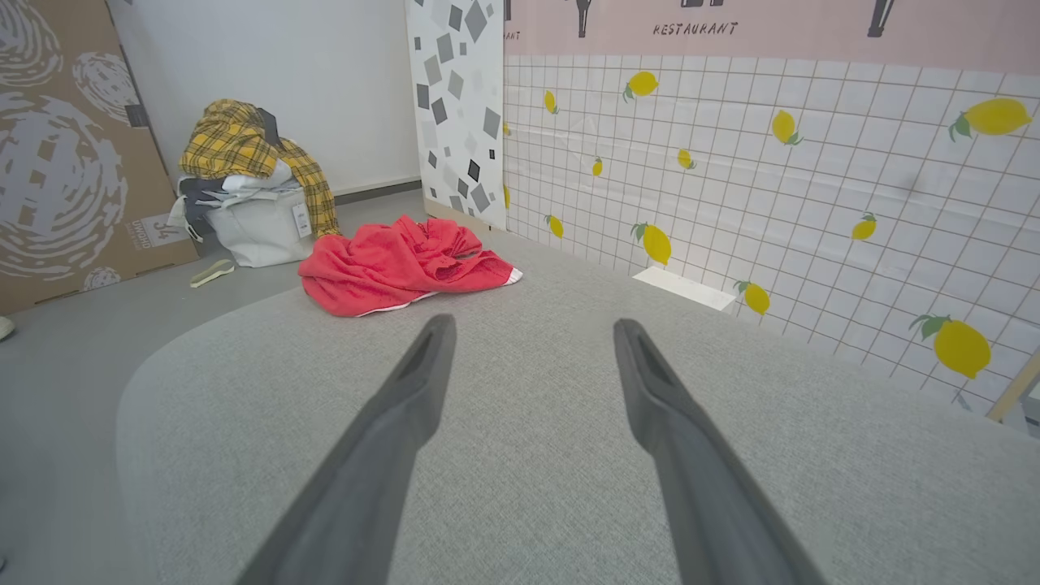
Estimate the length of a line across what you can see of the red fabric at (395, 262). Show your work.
Physical span ≈ 22.7 cm
Edge pixels: (303, 281), (481, 245)
Span in the image = √((481 − 303)² + (281 − 245)²) = 182 px
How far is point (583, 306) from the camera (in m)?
0.433
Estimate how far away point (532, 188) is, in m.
1.265
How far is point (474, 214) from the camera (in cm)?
154.0
